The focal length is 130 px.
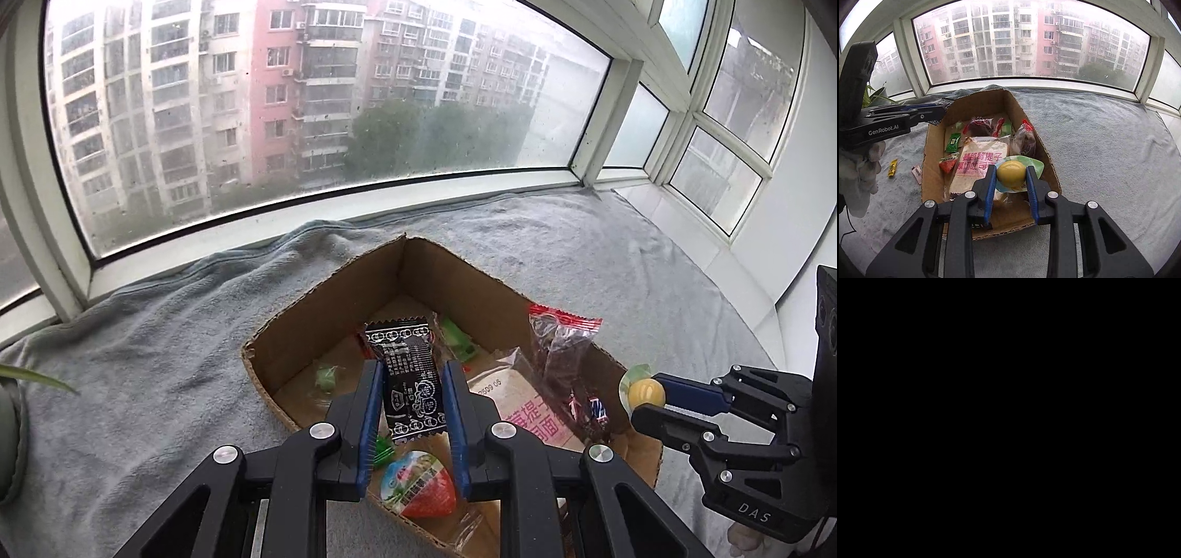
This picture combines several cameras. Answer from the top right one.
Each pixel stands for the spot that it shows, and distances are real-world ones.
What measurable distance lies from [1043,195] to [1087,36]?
0.42 metres

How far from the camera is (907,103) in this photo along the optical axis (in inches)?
15.11

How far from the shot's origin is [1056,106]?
326 millimetres

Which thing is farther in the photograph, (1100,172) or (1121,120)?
(1121,120)

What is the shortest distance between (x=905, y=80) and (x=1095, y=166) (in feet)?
2.16

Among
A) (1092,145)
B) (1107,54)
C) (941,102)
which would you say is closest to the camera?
(941,102)

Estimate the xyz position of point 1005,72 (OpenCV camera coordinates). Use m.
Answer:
(-0.013, -0.204, 0.380)

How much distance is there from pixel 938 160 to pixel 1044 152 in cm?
17.4

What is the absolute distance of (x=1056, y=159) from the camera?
0.750 feet

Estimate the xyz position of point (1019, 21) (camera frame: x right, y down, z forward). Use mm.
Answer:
(25, -310, 253)

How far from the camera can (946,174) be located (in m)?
0.21

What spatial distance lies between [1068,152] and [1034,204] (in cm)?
18.5

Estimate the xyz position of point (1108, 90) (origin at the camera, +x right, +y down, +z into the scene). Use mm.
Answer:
(349, -169, 359)

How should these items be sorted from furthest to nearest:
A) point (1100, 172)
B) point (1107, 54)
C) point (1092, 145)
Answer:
point (1107, 54) > point (1092, 145) > point (1100, 172)

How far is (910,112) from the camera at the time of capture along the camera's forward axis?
0.11 metres

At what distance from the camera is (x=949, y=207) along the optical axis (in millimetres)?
72

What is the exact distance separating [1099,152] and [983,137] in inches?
8.78

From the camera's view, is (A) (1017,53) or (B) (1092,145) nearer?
(B) (1092,145)

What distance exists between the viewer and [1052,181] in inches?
5.98

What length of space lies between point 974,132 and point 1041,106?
18.0 centimetres

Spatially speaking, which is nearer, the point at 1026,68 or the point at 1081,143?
the point at 1081,143

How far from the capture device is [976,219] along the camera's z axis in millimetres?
67

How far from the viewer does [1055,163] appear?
223mm
